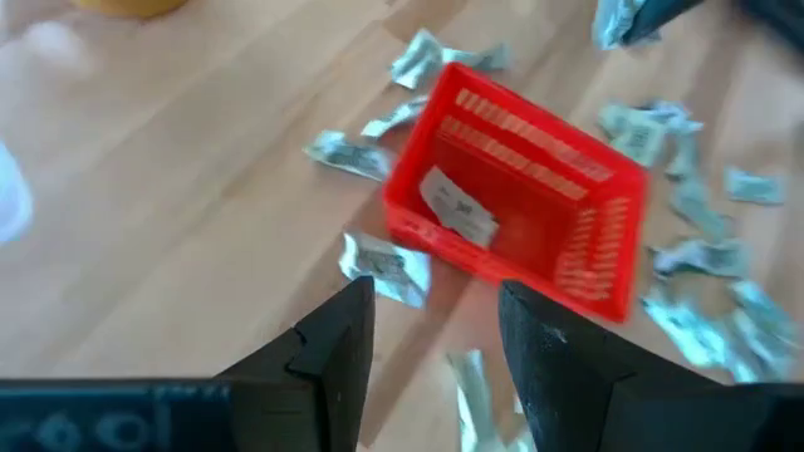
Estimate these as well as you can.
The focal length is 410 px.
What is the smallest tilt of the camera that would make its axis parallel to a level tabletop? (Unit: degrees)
64

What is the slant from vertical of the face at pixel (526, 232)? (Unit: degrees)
88

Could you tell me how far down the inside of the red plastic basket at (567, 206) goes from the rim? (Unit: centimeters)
5.7

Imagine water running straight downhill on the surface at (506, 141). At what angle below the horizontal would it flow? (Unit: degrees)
85

